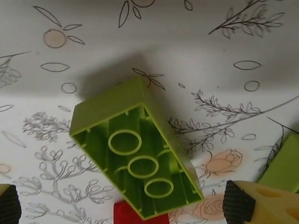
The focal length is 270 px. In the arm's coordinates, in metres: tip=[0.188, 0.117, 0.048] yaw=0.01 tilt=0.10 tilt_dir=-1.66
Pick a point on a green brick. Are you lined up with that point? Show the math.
Green brick: at (137, 147)
Where the gripper would land: (121, 155)
Gap right in the picture ≈ 0.006 m
Gap up in the picture ≈ 0.005 m
Picture right, in the arm's axes = (cos(yaw), sin(yaw)) = (cos(0.01), sin(0.01)) = (1.000, 0.010)
Picture up, in the arm's axes = (-sin(yaw), cos(yaw)) = (-0.010, 1.000)
Move = gap right × picture right + gap up × picture up = 0.006 × (1.000, 0.010) + 0.005 × (-0.010, 1.000) = (0.006, 0.005) m
Target = tip + move = (0.188, 0.117) + (0.006, 0.005) = (0.194, 0.122) m
Distance to move = √(0.006² + 0.005²) = 0.008 m
Lined up (within 0.02 m)? 0.008 < 0.02, so yes
